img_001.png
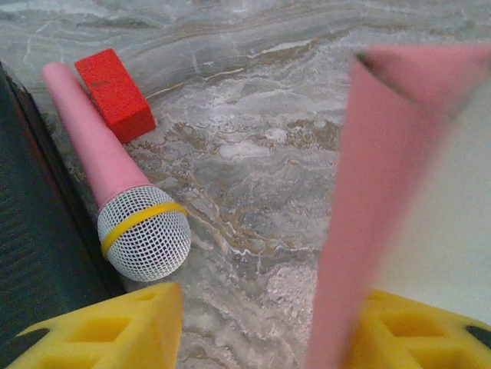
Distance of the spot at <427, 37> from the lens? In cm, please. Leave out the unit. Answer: 30
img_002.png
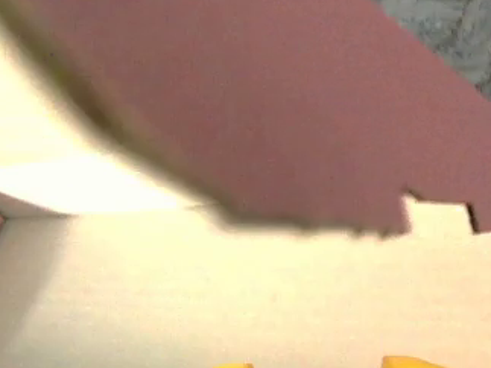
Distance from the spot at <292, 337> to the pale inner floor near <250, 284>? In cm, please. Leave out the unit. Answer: 2
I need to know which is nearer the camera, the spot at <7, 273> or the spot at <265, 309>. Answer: spot at <265, 309>
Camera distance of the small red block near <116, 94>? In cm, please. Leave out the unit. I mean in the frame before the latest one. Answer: 21
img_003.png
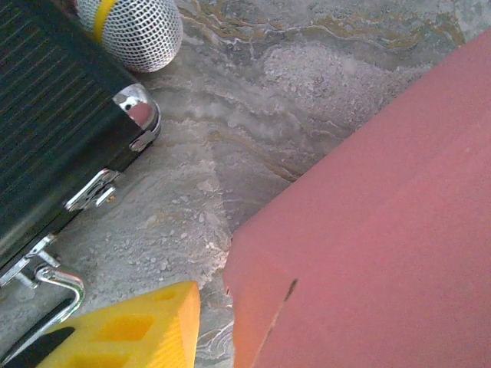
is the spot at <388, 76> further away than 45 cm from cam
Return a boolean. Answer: false
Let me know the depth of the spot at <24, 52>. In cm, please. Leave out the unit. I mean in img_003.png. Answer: 12
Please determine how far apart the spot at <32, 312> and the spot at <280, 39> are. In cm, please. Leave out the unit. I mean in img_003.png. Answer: 24
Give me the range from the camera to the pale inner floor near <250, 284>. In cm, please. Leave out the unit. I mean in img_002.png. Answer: 18
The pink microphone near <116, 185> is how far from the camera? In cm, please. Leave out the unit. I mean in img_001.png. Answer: 18
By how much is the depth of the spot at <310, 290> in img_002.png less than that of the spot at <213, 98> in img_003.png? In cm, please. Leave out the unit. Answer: 3
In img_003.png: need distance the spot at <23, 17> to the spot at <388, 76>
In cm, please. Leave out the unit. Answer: 22
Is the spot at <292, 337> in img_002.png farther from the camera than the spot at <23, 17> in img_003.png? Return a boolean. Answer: true
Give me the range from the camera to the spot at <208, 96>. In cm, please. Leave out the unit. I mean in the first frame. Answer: 25
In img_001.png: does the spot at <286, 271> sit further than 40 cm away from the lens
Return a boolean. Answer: false
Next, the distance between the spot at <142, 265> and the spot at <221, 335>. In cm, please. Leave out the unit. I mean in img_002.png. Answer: 4
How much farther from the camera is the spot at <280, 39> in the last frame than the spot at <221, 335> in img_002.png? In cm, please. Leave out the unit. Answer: 3
